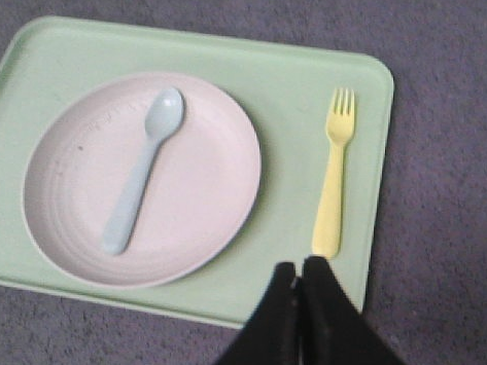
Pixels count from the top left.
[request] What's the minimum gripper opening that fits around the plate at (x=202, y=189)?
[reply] 194 millimetres
